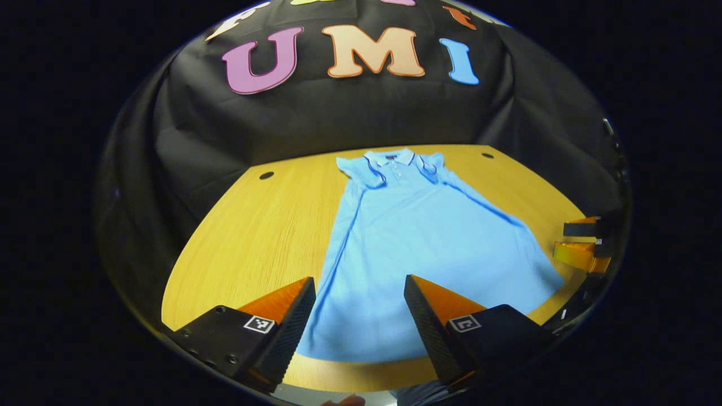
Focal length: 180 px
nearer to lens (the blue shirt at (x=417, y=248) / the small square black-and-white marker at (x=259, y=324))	The small square black-and-white marker
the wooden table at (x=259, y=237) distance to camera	11.6 in
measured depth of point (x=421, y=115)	22.0 in
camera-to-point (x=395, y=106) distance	20.9 in
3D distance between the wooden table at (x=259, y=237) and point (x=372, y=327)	10.2 in
